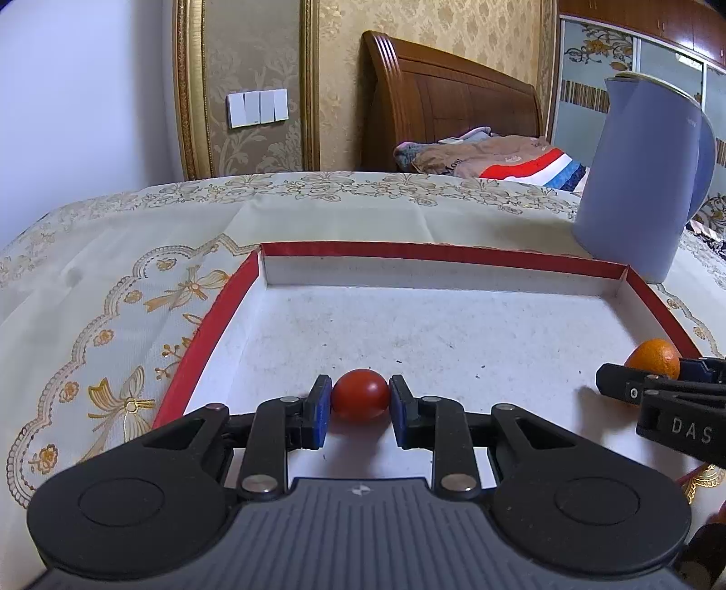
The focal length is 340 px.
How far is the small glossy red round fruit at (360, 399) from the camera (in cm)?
14.5
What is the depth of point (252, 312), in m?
0.217
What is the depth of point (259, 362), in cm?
18.8
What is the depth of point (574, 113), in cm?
250.7
